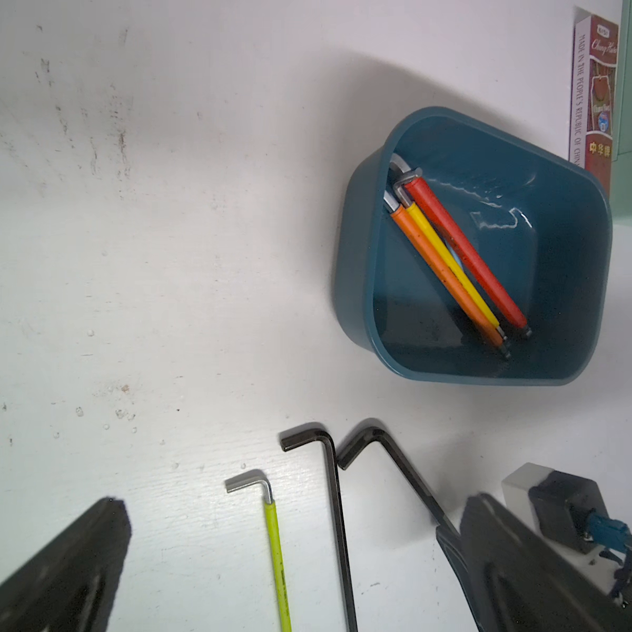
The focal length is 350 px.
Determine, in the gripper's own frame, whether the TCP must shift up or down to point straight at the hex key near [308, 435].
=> down
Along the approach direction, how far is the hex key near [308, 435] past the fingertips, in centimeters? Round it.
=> 14 cm
